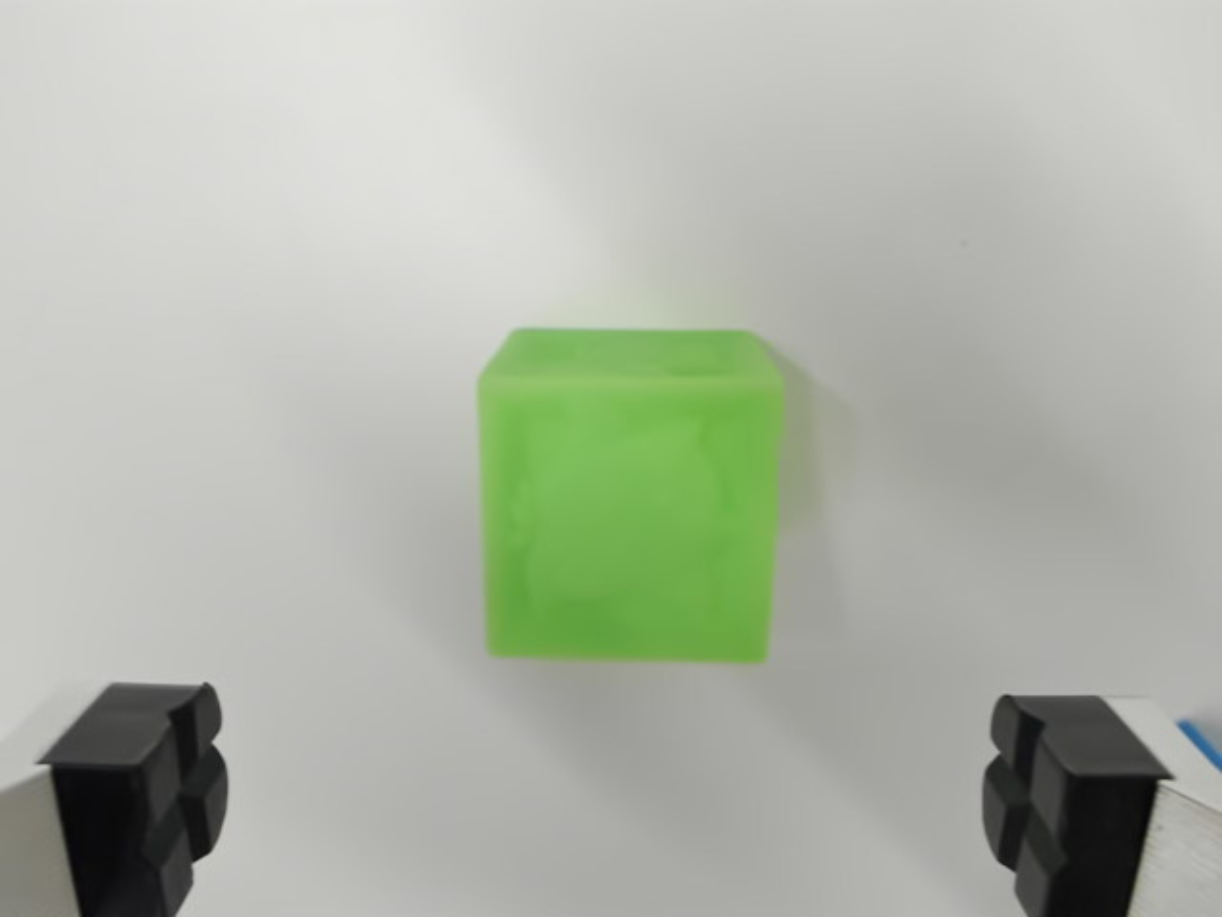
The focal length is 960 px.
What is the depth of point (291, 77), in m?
0.205
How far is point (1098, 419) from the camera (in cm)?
22.3
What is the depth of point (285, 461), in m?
0.228
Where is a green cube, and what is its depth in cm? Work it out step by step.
Pixel: (631, 444)
Edges: (484, 495), (776, 495)
Apparent size = 776 - 484 = 292 px
Physical size ≈ 5.3 cm
Distance = focal length · physical size / apparent size = 960 · 5.3 / 292 = 17.4 cm
